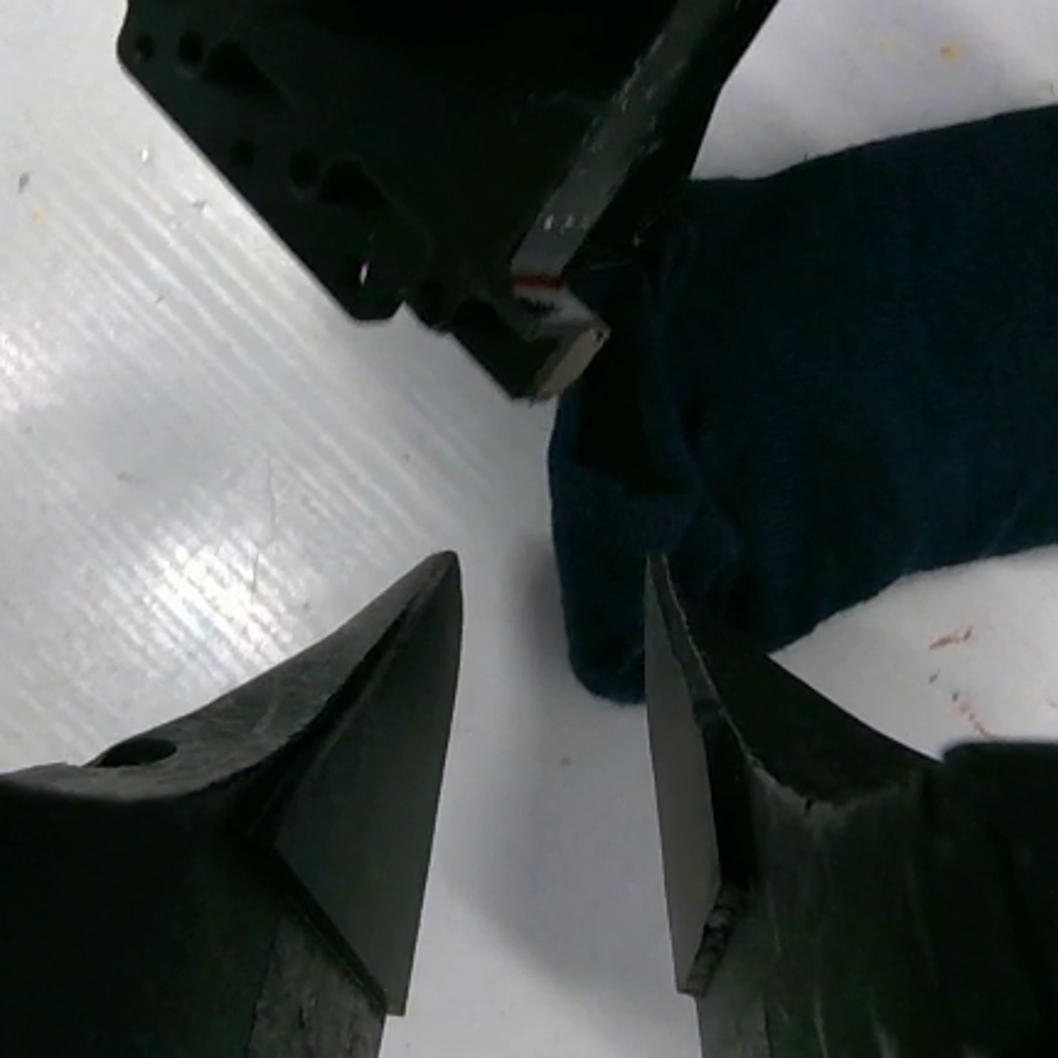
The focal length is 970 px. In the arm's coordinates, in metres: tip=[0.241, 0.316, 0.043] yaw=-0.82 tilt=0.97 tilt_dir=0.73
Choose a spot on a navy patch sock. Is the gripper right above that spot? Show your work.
Navy patch sock: pixel (1024, 330)
Where the gripper would land: (551, 579)
Offset right in the picture ≈ 0.090 m
Offset up in the picture ≈ 0.046 m
Picture right, in the arm's axes = (cos(yaw), sin(yaw)) = (cos(-0.82), sin(-0.82)) = (0.682, -0.731)
Picture up, in the arm's axes = (-sin(yaw), cos(yaw)) = (0.731, 0.682)
Move = offset right * picture right + offset up * picture up = 0.090 * (0.682, -0.731) + 0.046 * (0.731, 0.682) = (0.095, -0.034) m
New position = tip + move = (0.241, 0.316) + (0.095, -0.034) = (0.336, 0.282) m
Length of the move = sqrt(0.095^2 + (-0.034)^2) = 0.101 m
Lined up (within 0.02 m)? 0.101 >= 0.02, so no
